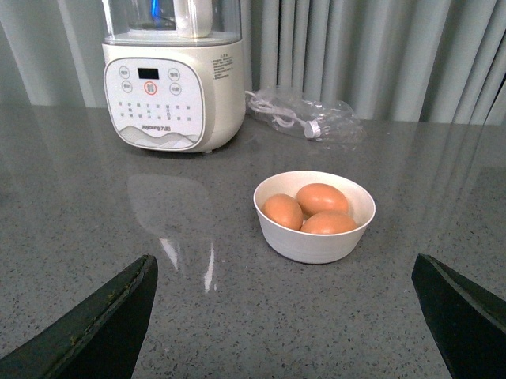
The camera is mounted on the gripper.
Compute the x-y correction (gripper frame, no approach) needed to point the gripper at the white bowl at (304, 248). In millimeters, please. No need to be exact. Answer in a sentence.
It's 37 millimeters to the right and 113 millimeters down in the gripper's frame.
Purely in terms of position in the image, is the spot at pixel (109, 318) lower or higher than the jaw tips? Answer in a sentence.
The spot at pixel (109, 318) is lower in the image.
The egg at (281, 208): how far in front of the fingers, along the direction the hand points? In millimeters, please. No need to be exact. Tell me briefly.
It's 184 millimeters.
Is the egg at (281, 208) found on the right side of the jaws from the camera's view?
Yes
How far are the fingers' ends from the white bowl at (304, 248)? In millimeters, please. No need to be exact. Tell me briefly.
The white bowl is 185 millimeters away.
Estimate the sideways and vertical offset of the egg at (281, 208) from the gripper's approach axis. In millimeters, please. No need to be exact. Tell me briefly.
You'd move 19 millimeters to the right and 98 millimeters down.
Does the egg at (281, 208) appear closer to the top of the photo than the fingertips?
Yes.
